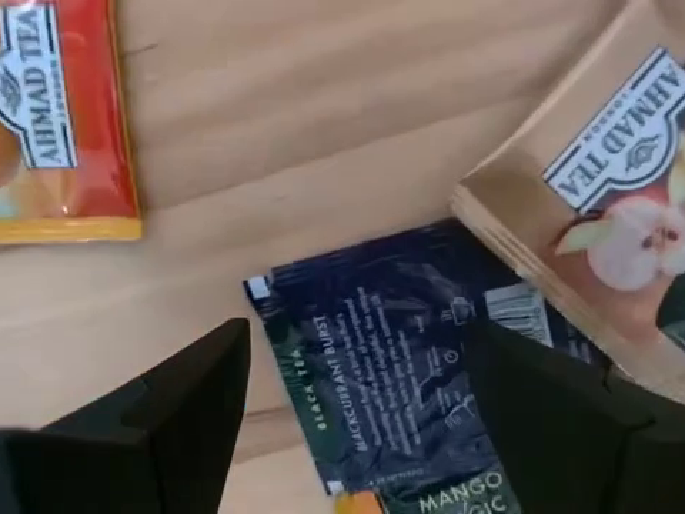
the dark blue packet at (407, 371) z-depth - 11.0 centimetres.
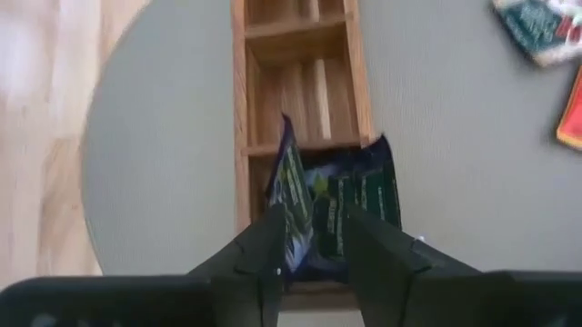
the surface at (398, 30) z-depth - 22.1 centimetres.
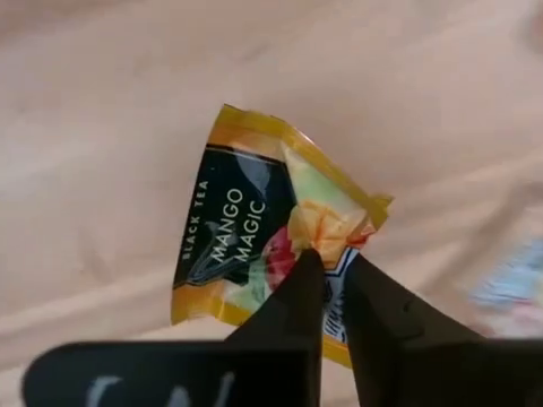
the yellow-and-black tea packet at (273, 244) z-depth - 9.8 centimetres.
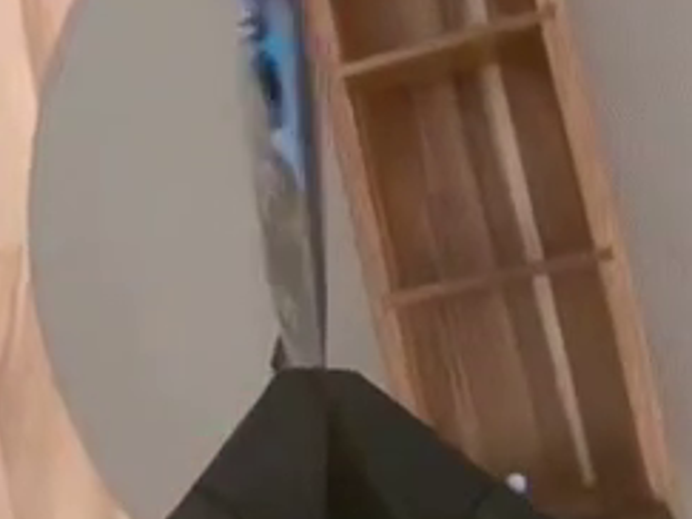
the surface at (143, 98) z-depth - 37.0 centimetres.
